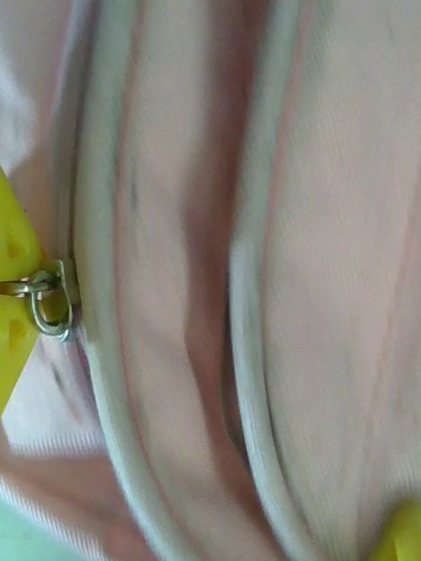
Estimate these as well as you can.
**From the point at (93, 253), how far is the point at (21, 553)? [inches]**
8.6 inches.

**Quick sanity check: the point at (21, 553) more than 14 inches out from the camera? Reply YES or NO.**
NO.

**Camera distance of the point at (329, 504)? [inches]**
3.4 inches.

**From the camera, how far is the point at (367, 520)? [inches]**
3.5 inches.

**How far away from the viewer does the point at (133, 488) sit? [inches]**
3.2 inches.

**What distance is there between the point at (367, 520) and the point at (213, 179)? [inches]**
2.5 inches.

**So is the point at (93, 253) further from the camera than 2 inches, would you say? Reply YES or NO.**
YES.

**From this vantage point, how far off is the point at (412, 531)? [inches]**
3.2 inches.

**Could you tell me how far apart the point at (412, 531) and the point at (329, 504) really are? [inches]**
0.5 inches.

